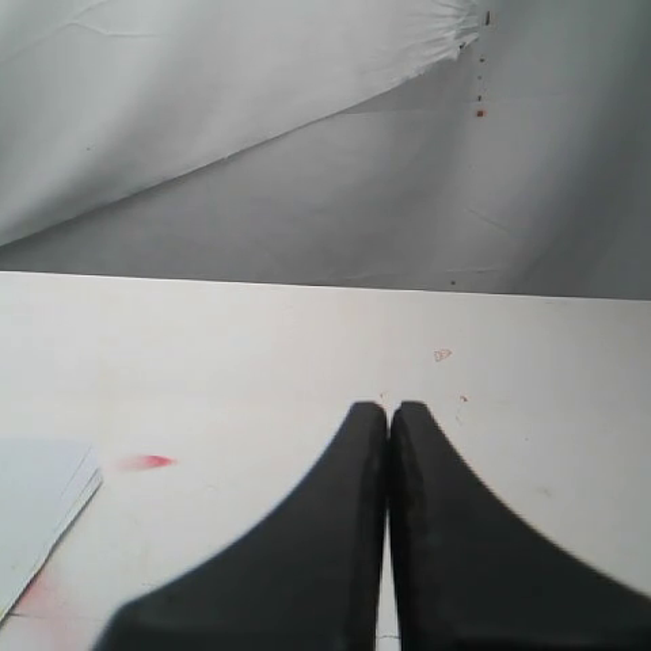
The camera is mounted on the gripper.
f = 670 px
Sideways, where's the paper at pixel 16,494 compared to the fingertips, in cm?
left: 21.1 cm
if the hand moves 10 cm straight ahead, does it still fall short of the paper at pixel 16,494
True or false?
true
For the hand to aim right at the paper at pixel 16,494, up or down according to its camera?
down
